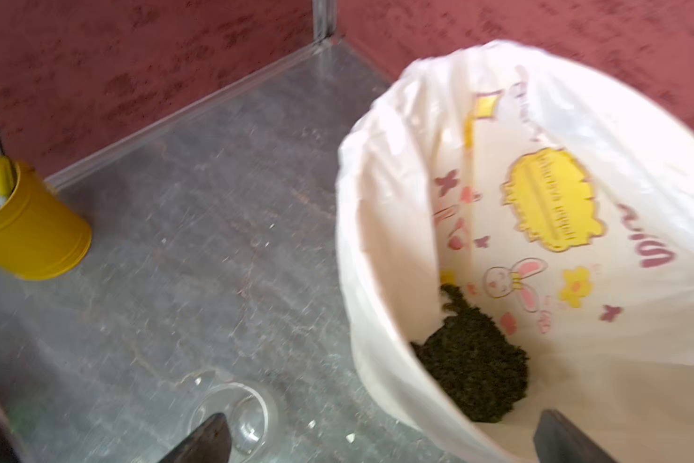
Operator: By how much should the gripper move forward to bring its tips level with the white bag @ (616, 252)?
Robot: The white bag is 7.0 inches ahead.
Operator: Camera view: the white bag left or right of the gripper?
Robot: The answer is right.
